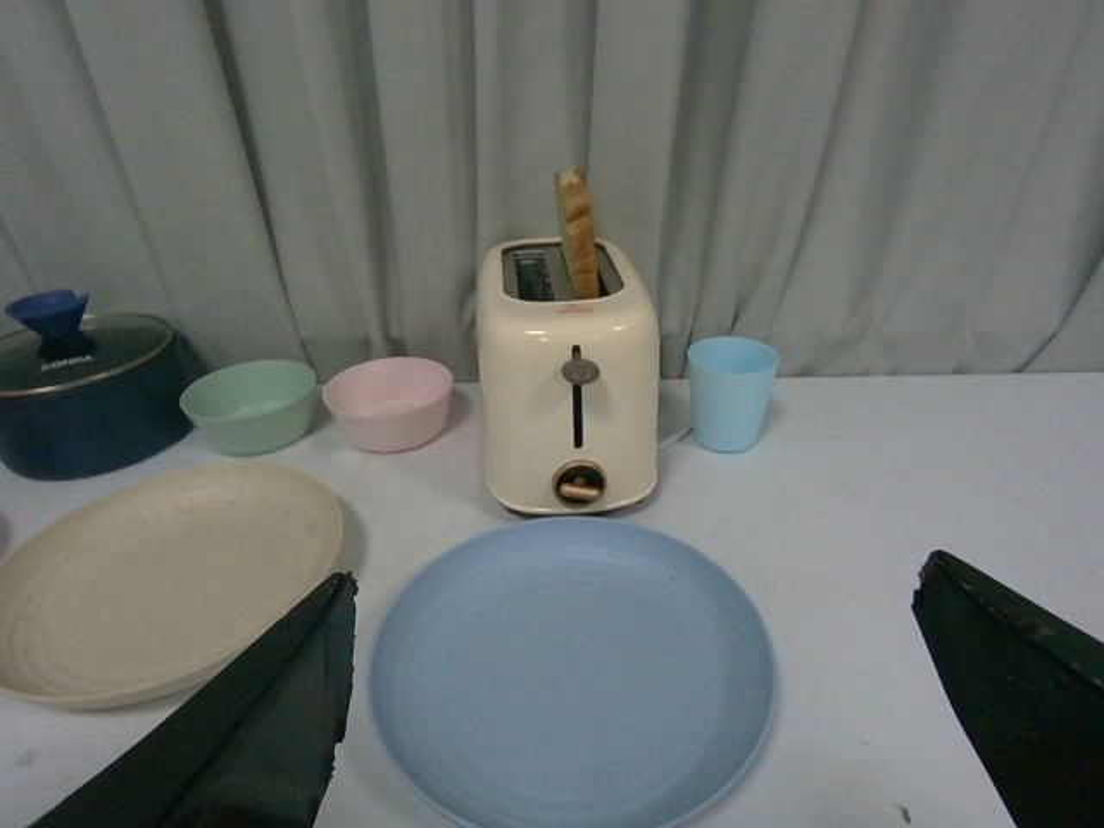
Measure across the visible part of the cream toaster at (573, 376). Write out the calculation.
Physical size ≈ 12.4 cm
Edge pixels: (480, 376), (658, 376)
Size in the image = 658 − 480 = 178 px
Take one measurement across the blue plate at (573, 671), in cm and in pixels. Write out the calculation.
Physical size ≈ 21.9 cm
Edge pixels: (371, 672), (773, 672)
Size in the image = 773 − 371 = 402 px
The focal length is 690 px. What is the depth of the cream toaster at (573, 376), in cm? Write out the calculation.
Depth = focal length × physical size ÷ size in the image = 690 × 12.4 ÷ 178 = 48.1 cm
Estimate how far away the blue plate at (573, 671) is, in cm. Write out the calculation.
Depth = focal length × physical size ÷ size in the image = 690 × 21.9 ÷ 402 = 37.6 cm
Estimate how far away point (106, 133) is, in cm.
57.3
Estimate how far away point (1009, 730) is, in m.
0.081
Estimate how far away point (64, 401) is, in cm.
54.5
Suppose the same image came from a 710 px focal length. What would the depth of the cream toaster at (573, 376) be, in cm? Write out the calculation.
Depth = focal length × physical size ÷ size in the image = 710 × 12.4 ÷ 178 = 49.5 cm
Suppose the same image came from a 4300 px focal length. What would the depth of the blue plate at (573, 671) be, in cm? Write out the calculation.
Depth = focal length × physical size ÷ size in the image = 4300 × 21.9 ÷ 402 = 234.3 cm
